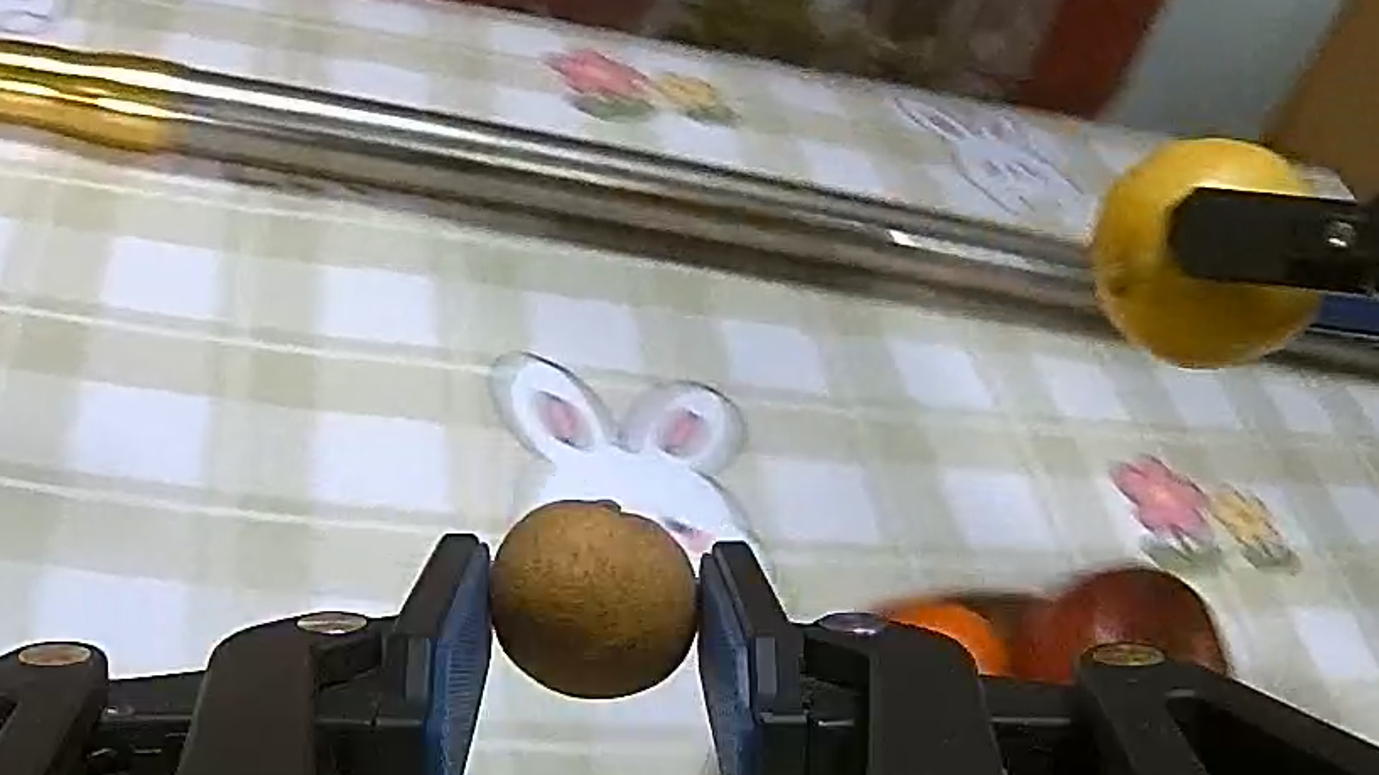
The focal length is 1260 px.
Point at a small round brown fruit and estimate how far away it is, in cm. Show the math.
Position in the image: (588, 585)
Opposite edges: (594, 502), (594, 698)
Span in pixels = 698 − 502 = 196 px
Real span ≈ 2.2 cm
Distance = focal length × real span / span in pixels = 1260 × 2.2 / 196 = 14.1 cm
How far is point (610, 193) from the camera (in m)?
0.418
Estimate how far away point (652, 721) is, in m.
0.278
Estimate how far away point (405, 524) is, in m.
0.304
